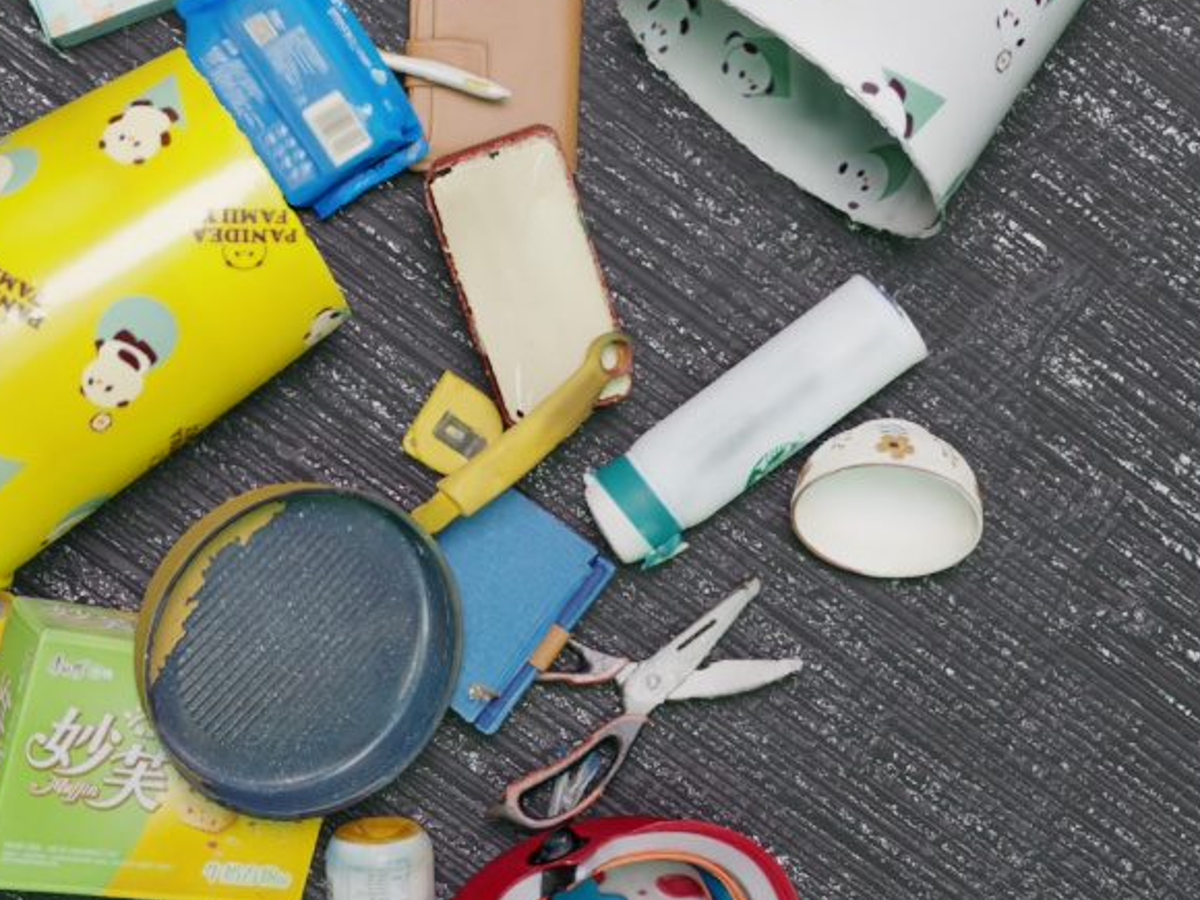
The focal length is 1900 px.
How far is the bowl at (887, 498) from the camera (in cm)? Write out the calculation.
Edges: (790, 501), (981, 501)
Actual size parallel to the image plane ≈ 11.7 cm
Size in the image = 981 - 790 = 191 px
Distance = focal length · actual size / size in the image = 1900 · 11.7 / 191 = 116.4 cm
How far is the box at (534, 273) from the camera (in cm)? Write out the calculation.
Edges: (484, 142), (562, 384)
Actual size parallel to the image plane ≈ 15.1 cm
Size in the image = √((562 - 484)² + (384 - 142)²) = 254 px
Distance = focal length · actual size / size in the image = 1900 · 15.1 / 254 = 113.0 cm
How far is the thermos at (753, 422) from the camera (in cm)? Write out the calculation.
Edges: (604, 534), (904, 312)
Actual size parallel to the image plane ≈ 22.9 cm
Size in the image = √((904 - 604)² + (534 - 312)²) = 373 px
Distance = focal length · actual size / size in the image = 1900 · 22.9 / 373 = 116.6 cm
